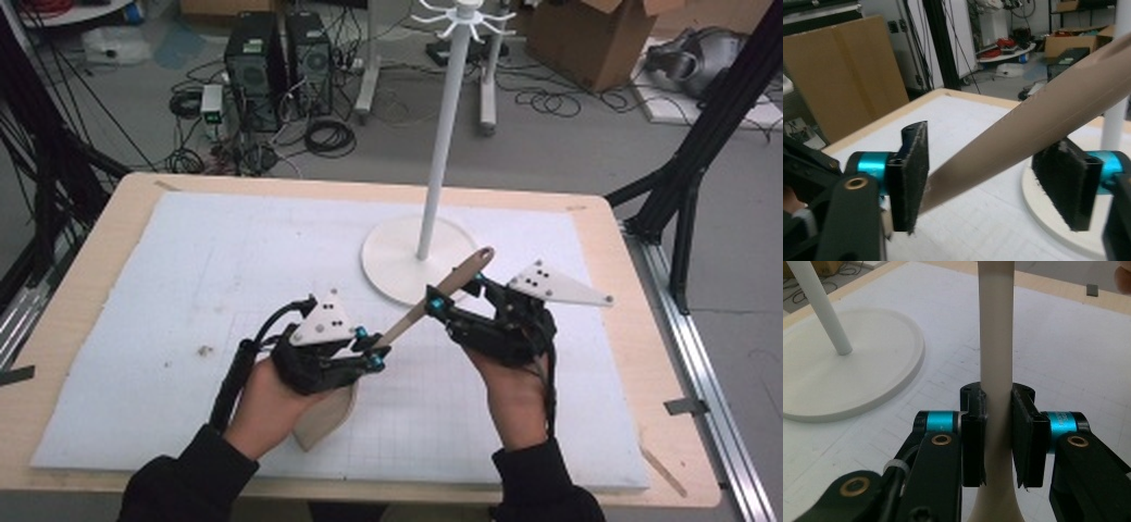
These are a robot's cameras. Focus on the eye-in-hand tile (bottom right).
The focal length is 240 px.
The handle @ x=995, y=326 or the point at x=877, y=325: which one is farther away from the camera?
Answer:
the point at x=877, y=325
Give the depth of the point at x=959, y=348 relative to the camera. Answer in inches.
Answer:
12.9 in
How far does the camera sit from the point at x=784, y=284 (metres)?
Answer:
1.898 m
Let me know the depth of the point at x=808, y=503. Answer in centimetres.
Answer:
21.2 cm
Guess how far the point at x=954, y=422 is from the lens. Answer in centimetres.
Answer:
8.4 cm
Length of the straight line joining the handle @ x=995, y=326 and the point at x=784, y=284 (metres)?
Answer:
2.387 m
